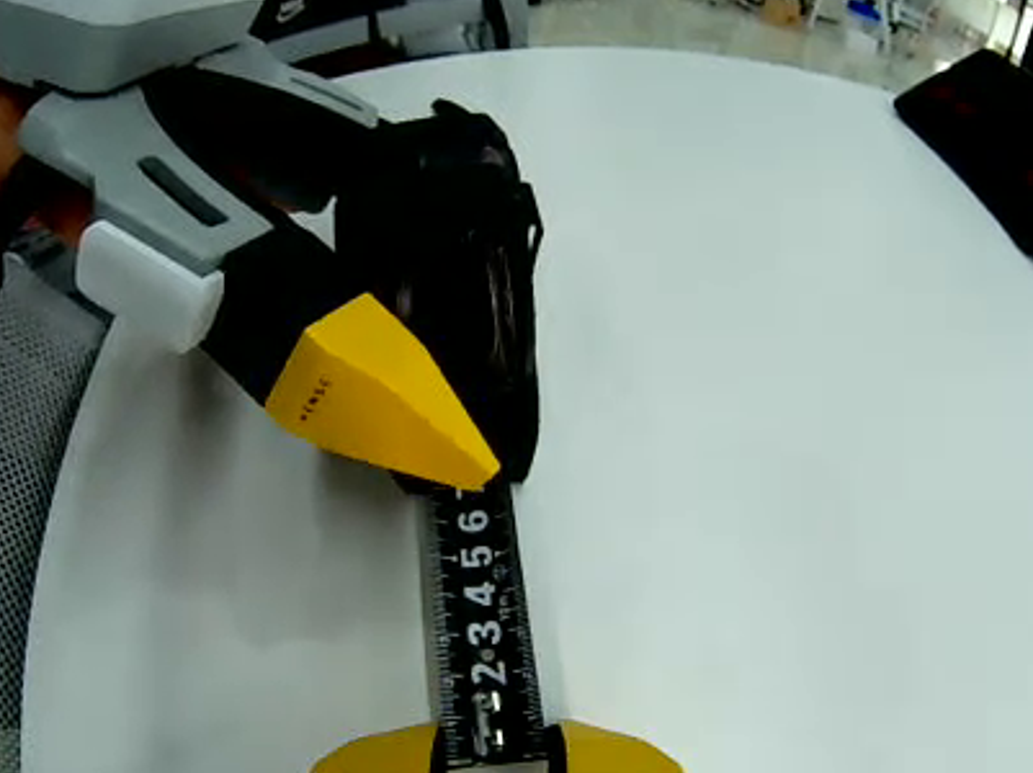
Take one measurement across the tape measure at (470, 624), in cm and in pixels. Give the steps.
Actual span ~ 2.1 cm
Edges: (430, 630), (527, 618)
Span in pixels = sqrt((527 - 430)**2 + (630 - 618)**2) = 98 px
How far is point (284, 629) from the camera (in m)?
0.142
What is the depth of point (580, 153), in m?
0.252
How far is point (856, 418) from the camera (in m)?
0.165
